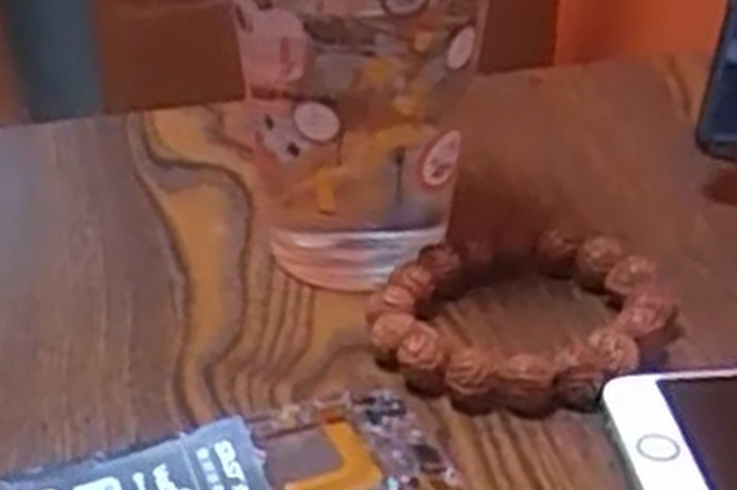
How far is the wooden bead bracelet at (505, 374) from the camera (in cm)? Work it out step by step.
Opposite edges: (371, 344), (678, 309)
Real span ≈ 9.1 cm
Span in pixels = sqrt((678 - 371)^2 + (344 - 309)^2) = 309 px
Focal length ≈ 1320 px
Depth = focal length * real span / span in pixels = 1320 * 9.1 / 309 = 38.9 cm
